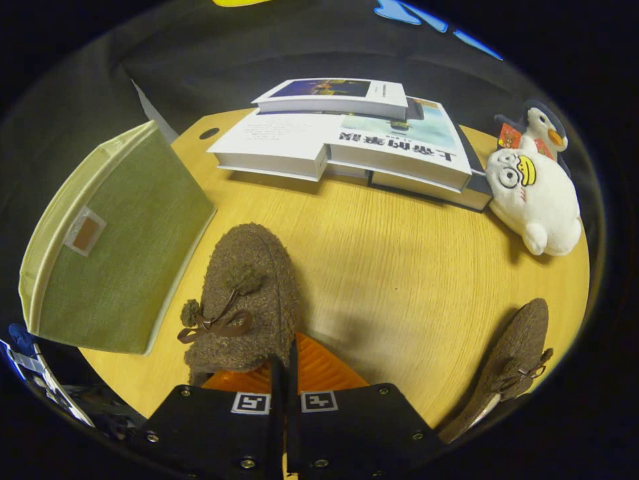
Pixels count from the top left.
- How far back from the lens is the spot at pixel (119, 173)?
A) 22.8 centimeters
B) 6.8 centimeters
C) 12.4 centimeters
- C) 12.4 centimeters
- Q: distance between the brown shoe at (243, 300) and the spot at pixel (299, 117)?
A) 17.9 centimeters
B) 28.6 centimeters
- B) 28.6 centimeters
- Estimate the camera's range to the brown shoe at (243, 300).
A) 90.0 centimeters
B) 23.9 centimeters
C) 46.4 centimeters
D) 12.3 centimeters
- D) 12.3 centimeters
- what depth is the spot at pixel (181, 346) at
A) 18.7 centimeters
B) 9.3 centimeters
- A) 18.7 centimeters
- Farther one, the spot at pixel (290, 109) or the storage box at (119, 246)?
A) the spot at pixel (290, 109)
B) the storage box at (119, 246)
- A) the spot at pixel (290, 109)
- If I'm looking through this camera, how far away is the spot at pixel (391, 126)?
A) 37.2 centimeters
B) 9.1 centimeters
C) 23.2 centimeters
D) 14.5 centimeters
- C) 23.2 centimeters
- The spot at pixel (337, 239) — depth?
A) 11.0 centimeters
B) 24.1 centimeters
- B) 24.1 centimeters
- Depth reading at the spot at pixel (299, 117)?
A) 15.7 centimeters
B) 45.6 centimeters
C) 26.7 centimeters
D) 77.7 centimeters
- C) 26.7 centimeters
